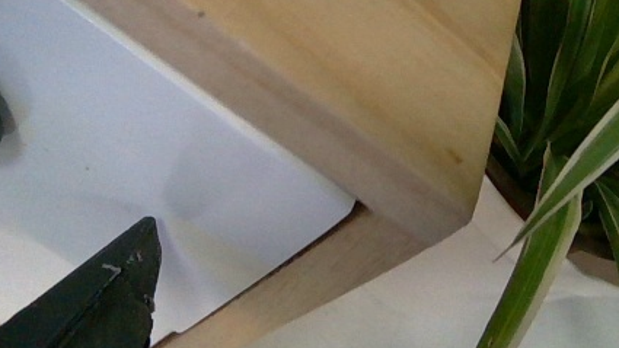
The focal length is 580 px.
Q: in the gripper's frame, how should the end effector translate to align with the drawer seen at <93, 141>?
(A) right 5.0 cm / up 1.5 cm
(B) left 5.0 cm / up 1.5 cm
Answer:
B
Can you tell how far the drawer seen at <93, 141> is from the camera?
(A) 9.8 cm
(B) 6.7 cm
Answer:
A
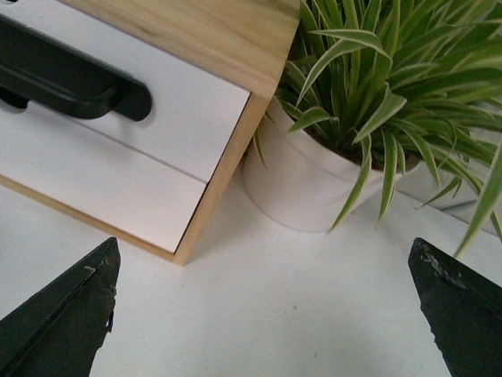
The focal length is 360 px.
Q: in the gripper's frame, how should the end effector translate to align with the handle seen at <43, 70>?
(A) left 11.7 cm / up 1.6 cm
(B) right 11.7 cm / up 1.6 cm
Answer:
A
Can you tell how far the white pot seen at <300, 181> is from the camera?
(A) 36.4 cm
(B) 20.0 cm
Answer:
A
